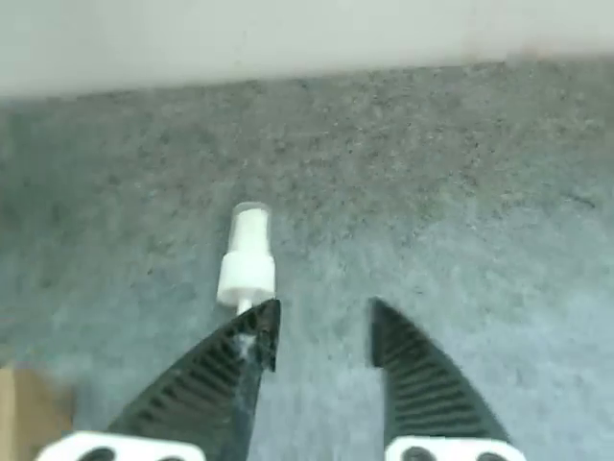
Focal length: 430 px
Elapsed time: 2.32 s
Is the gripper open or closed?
The gripper is open, with a gap between its two dark fingers.
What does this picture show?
Two dark gripper fingers reach over a mottled grey surface where a white spray-nozzle-like piece with a clear cap lies, with a pale band along the top and a brown object at the lower left edge.
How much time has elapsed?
The elapsed time is 2.32 s.
How far is the spot at (577,332) from where the picture was taken?
18.8 centimeters
Does the gap between the lens and the spot at (500,244) exceed 47 centimeters? Yes or no?
No
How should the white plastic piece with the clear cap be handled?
Grip it gently around its wider white collar, so the clear cap isn't squeezed or knocked off.
